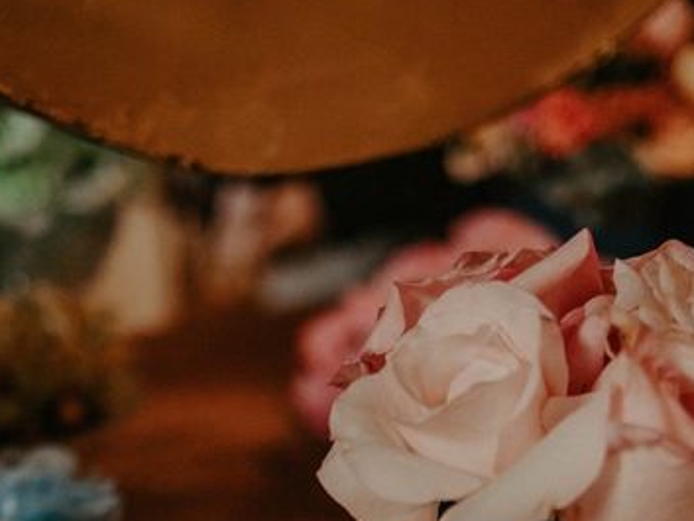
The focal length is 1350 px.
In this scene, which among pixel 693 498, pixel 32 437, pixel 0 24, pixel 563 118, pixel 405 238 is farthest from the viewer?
pixel 405 238

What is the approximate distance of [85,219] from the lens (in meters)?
1.14

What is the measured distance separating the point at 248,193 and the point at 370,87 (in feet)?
4.49

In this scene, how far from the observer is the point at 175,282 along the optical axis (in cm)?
158

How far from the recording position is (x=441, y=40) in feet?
1.88

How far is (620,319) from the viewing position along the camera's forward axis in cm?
37

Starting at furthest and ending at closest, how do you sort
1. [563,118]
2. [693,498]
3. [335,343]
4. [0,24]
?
[563,118] > [335,343] > [0,24] > [693,498]

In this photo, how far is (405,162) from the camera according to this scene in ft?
5.95

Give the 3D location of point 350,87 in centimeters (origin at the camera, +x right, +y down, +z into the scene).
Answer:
(0, -7, 56)

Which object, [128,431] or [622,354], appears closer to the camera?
[622,354]

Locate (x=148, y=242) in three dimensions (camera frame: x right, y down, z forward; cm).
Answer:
(-22, -2, 152)

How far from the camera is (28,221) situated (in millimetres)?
1119

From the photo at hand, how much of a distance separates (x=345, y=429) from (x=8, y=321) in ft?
1.92

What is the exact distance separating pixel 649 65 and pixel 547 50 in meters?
0.70

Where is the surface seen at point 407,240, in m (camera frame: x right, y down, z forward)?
(0.08, -0.03, 1.76)

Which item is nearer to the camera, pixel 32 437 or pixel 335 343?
pixel 32 437

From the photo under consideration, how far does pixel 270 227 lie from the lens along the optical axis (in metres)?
1.93

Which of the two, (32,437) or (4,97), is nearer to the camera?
(4,97)

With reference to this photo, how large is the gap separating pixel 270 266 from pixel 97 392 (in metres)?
0.92

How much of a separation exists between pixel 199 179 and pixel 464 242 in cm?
78

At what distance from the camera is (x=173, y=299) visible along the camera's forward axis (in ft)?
5.10

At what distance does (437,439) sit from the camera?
0.36 m

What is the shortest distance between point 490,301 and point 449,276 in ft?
0.17
